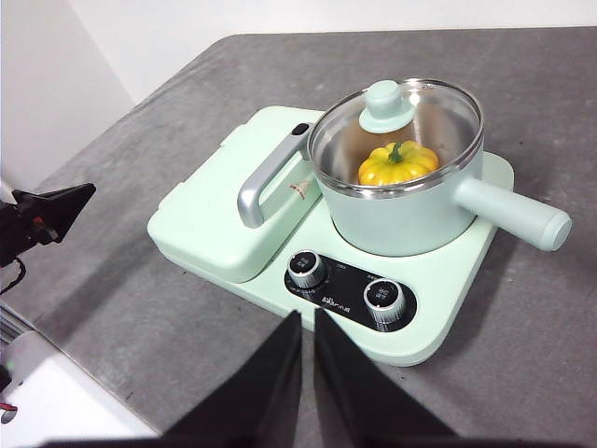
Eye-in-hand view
the depth at the small glossy yellow-orange ribbed pumpkin at [397, 163]?
1: 40.8 cm
2: 15.8 cm
3: 25.4 cm
4: 65.6 cm
1: 40.8 cm
From the camera, how far is the mint-green cylindrical steamer pot at [401, 216]?
1: 77.1 cm
2: 35.3 cm
3: 168.2 cm
4: 367.1 cm
2: 35.3 cm
Tell me the distance between the camera and the mint knob at [383, 101].
1: 150.3 cm
2: 34.6 cm
3: 313.3 cm
4: 72.1 cm
2: 34.6 cm
is the spot at pixel [132, 151] closer than 100 cm to the camera
1: No
2: Yes
2: Yes
